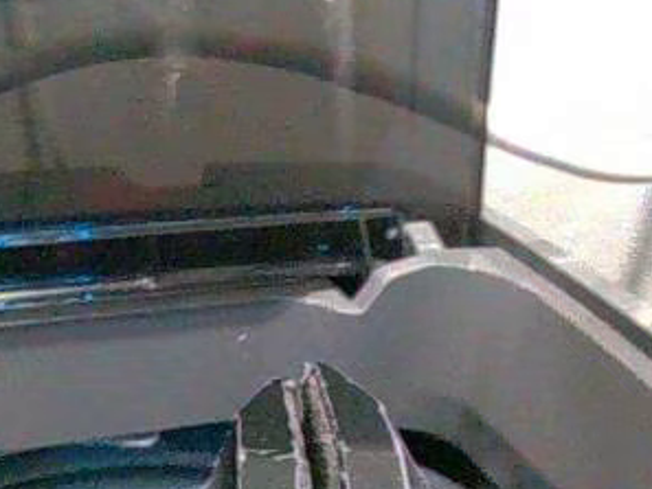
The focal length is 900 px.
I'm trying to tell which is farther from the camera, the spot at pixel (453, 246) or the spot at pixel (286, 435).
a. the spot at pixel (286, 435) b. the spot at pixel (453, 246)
b
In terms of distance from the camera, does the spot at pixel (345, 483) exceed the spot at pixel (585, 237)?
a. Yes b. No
b
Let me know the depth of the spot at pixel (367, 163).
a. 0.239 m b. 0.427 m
b
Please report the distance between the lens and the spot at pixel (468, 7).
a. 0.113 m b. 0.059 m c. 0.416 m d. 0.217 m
c
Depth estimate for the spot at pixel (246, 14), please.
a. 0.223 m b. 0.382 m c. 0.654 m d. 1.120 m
b
